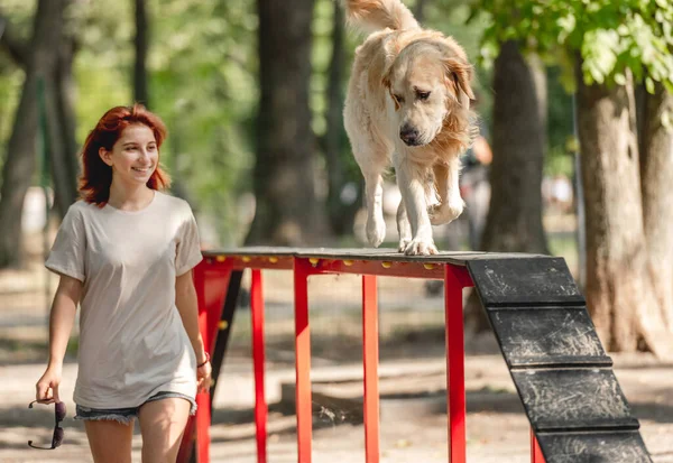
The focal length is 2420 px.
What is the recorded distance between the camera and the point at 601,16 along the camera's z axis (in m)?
19.1

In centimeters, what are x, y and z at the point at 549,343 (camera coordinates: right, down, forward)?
(74, 39, 846)

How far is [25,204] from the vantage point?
52875mm

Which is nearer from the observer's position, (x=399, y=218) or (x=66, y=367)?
(x=399, y=218)

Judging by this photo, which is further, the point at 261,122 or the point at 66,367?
the point at 261,122

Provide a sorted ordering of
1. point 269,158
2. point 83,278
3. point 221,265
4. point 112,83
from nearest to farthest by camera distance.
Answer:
1. point 83,278
2. point 221,265
3. point 269,158
4. point 112,83

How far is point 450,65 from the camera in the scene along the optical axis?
11586mm

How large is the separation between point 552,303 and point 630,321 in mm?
14208

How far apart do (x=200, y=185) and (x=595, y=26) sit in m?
26.8

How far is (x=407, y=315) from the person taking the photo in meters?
34.3

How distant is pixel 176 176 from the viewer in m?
35.1

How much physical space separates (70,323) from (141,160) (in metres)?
0.72

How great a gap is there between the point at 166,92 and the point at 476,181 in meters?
11.9

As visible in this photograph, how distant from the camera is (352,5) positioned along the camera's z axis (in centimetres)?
1420

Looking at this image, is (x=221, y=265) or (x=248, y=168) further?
(x=248, y=168)

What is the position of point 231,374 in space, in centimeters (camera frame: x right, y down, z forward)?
(-114, 156, 2617)

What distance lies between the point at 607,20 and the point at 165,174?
9.07m

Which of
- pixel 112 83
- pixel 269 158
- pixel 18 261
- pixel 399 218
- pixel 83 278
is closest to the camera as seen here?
pixel 83 278

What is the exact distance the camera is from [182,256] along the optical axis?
10016mm

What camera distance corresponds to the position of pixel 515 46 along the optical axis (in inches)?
1089

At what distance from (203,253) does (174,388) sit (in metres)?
5.56

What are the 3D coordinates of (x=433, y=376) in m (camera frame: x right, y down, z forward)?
(0.92, 1.37, 22.87)

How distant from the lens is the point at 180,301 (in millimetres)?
10203
